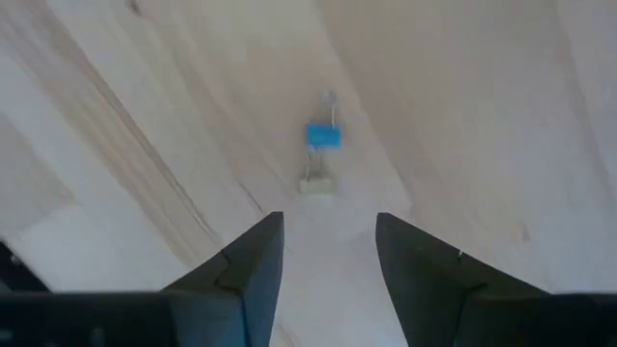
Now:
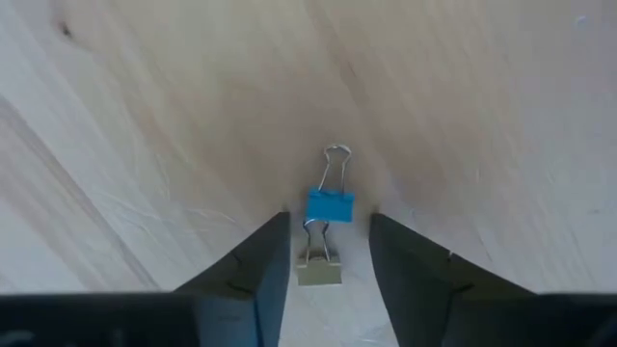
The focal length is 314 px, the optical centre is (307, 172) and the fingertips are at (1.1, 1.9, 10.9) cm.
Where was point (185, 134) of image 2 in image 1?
[218, 81]
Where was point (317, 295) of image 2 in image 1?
[316, 203]
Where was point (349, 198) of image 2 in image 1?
[337, 131]
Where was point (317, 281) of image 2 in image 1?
[314, 192]
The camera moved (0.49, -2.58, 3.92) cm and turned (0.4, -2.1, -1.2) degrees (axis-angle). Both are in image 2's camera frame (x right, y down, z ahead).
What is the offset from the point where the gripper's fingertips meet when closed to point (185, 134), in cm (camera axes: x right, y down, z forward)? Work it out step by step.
Same point in image 1: (218, 81)
Lens distortion: small
Corrected for the turn = (218, 81) rotated by (-0.4, 2.1, 1.2) degrees = (232, 83)
Disparity in y = 83 - 134 = -51 px
Pixels from centre = 83 - 172 = -89 px
Depth = (focal length * move down - pixels from centre * move ahead) / disparity = (314 * (-2.58) - (-89) * 3.92) / (-51) = (-810.12 - (-348.88)) / (-51) = -461.24 / (-51) = 9.0 cm
Right of the camera = (x - centre x) * depth / focal length = (185 - 307) * 9.0 / 314 = -3.5 cm
Down from the camera = (y - centre y) * depth / focal length = (134 - 172) * 9.0 / 314 = -1.1 cm
From the fingertips = (right, down, depth) - fingertips = (-3.5, -1.1, 9.0) - (1.1, 1.9, 10.9) = (-4.6, -3.0, -1.9) cm
If I closed now, would that point be between the fingertips? no
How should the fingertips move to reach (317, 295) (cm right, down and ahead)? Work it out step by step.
Same point in image 1: (316, 203)
Lens distortion: small
Corrected for the turn = (316, 203) rotated by (-0.4, 2.1, 1.2) degrees = (327, 206)
Disparity in y = 206 - 295 = -89 px
Pixels from centre = 206 - 172 = 34 px
Depth = (focal length * move down - pixels from centre * move ahead) / disparity = (314 * (-2.58) - 34 * 3.92) / (-89) = (-810.12 - 133.28) / (-89) = -943.4 / (-89) = 10.6 cm
Right of the camera = (x - centre x) * depth / focal length = (317 - 307) * 10.6 / 314 = 0.3 cm
Down from the camera = (y - centre y) * depth / focal length = (295 - 172) * 10.6 / 314 = 4.2 cm
From the fingertips = (right, down, depth) - fingertips = (0.3, 4.2, 10.6) - (1.1, 1.9, 10.9) = (-0.8, 2.3, -0.3) cm
If I closed now, would that point be between the fingertips? no
